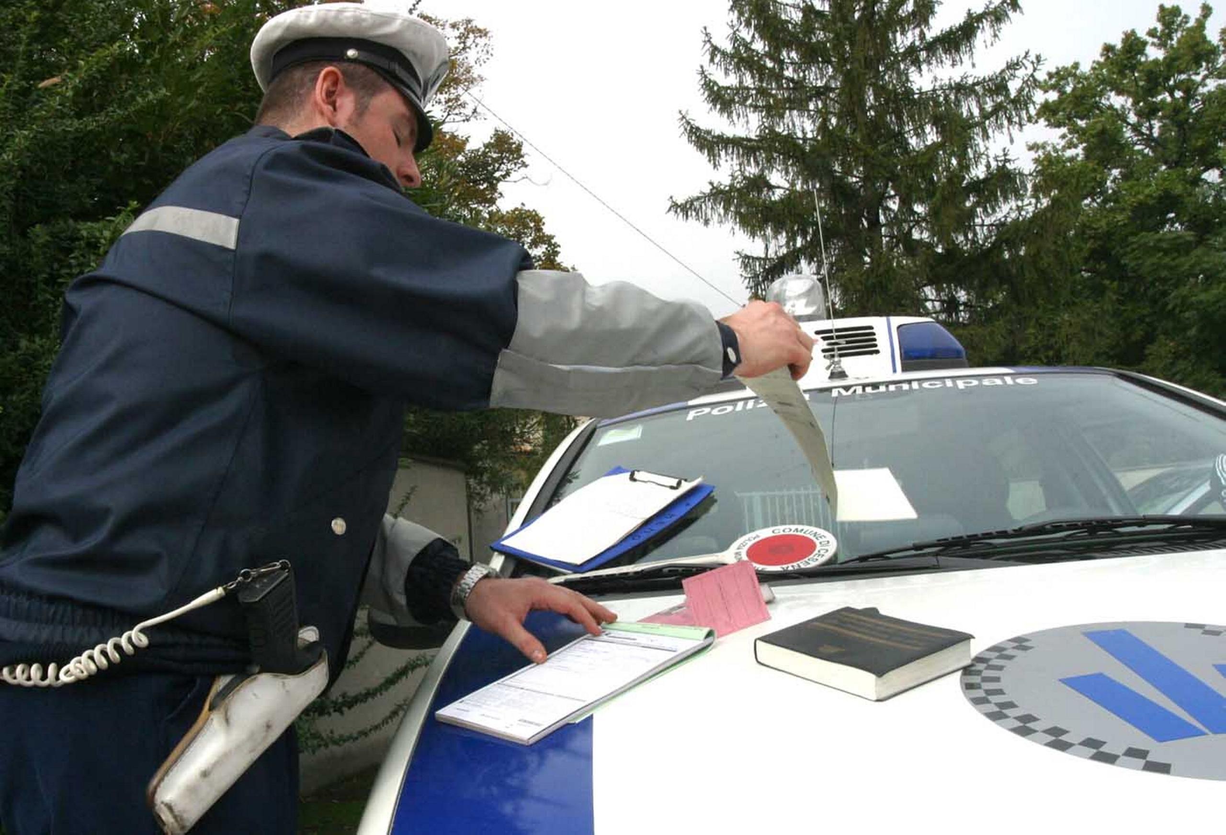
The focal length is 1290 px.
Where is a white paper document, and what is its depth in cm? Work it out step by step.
Pixel: (573, 680)
Edge pixels: (445, 721), (710, 630)
Size in the image = √((710 − 445)² + (721 − 630)²) = 280 px
Real size ≈ 27.7 cm
Depth = focal length × real size / size in the image = 1290 × 27.7 / 280 = 127.6 cm
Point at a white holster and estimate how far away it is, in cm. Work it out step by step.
Pixel: (230, 737)
Edge pixels: (153, 816), (318, 632)
Size in the image = √((318 − 153)² + (816 − 632)²) = 247 px
Real size ≈ 20.9 cm
Depth = focal length × real size / size in the image = 1290 × 20.9 / 247 = 109.2 cm
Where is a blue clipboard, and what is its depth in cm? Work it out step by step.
Pixel: (622, 543)
Edge pixels: (489, 546), (710, 494)
Size in the image = √((710 − 489)² + (546 − 494)²) = 227 px
Real size ≈ 29.8 cm
Depth = focal length × real size / size in the image = 1290 × 29.8 / 227 = 169.3 cm
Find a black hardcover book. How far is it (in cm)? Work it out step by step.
Pixel: (865, 651)
Edge pixels: (754, 649), (970, 654)
Size in the image = √((970 − 754)² + (654 − 649)²) = 216 px
Real size ≈ 19.8 cm
Depth = focal length × real size / size in the image = 1290 × 19.8 / 216 = 118.2 cm
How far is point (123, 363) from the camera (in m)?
1.122
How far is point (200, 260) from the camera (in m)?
1.125
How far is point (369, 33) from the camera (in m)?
1.330
